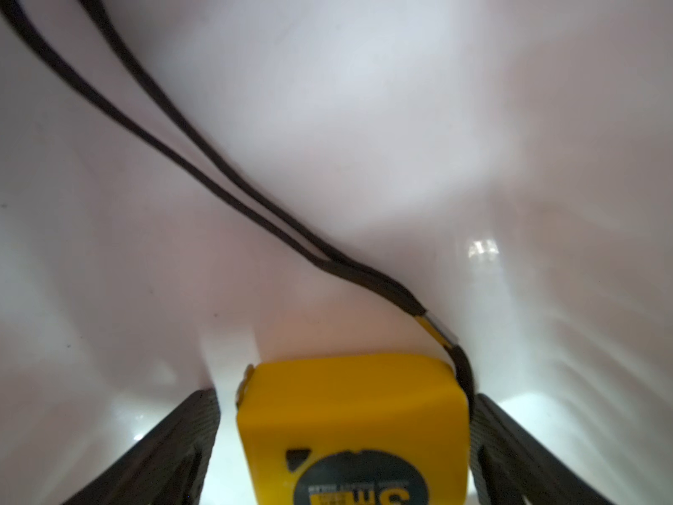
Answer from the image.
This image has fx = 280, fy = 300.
**Question:** Which one's nearer, the point at column 370, row 185 or the point at column 578, row 463?
**Answer:** The point at column 370, row 185

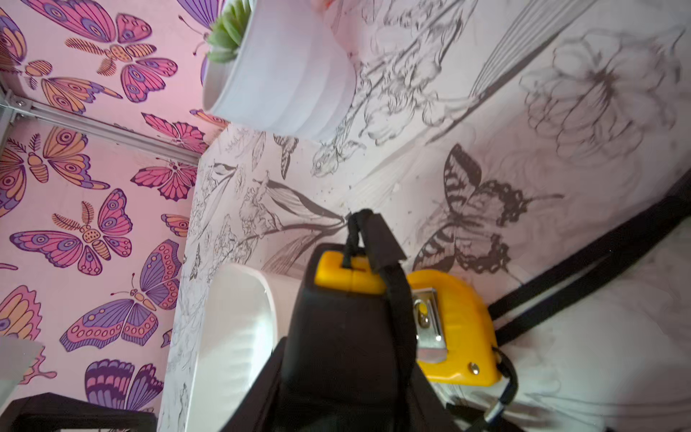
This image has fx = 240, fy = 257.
**Question:** Which one's nearer, the point at column 270, row 81 or the point at column 166, row 208?
**Answer:** The point at column 270, row 81

